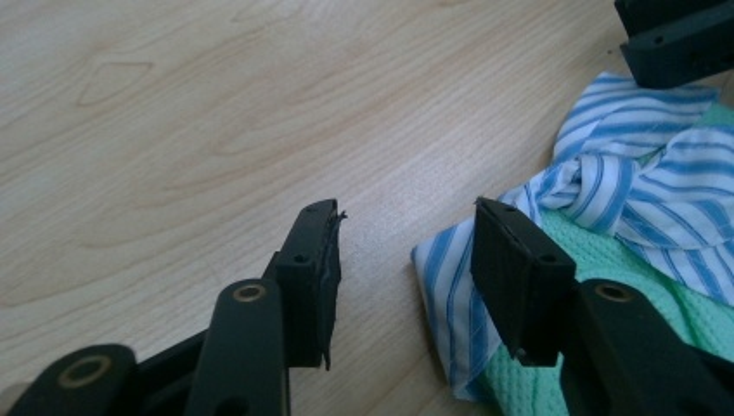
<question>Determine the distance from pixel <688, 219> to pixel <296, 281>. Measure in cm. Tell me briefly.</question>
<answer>Close to 12.4 cm.</answer>
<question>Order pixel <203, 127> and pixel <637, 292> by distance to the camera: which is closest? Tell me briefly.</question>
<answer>Pixel <637, 292> is closest.</answer>
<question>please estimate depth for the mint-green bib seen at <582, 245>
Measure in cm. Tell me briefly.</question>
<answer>The camera is 12.4 cm from the mint-green bib seen at <582, 245>.</answer>
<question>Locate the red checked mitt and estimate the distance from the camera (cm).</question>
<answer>No red checked mitt in view, so I can't say.</answer>
